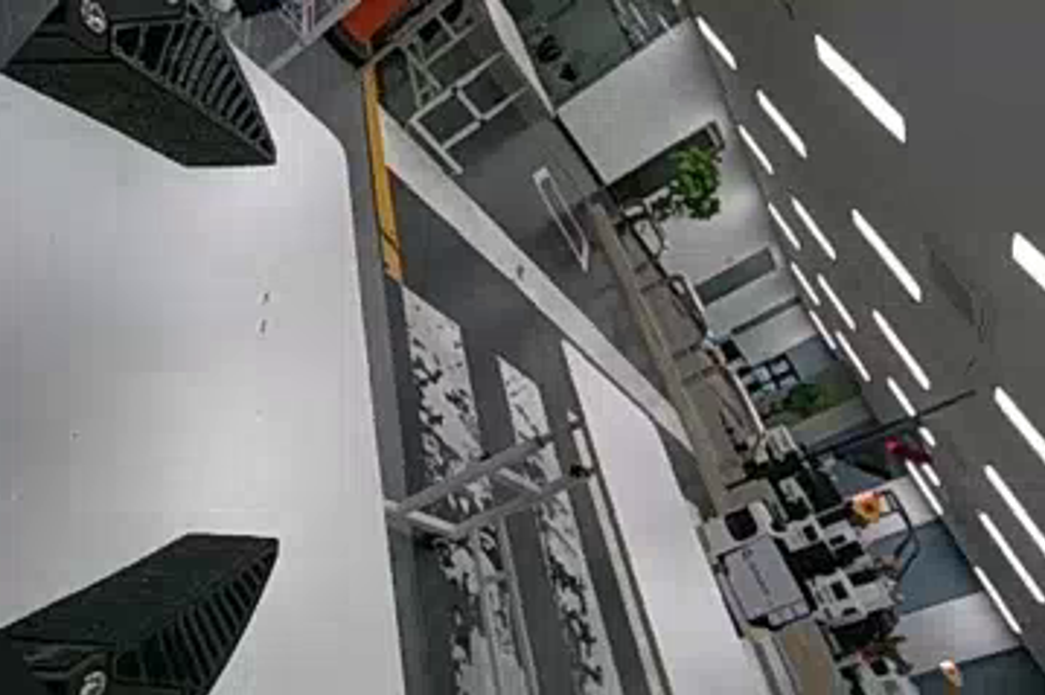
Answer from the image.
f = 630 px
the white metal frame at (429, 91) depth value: 4014mm.
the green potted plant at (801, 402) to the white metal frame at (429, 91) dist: 8450mm.
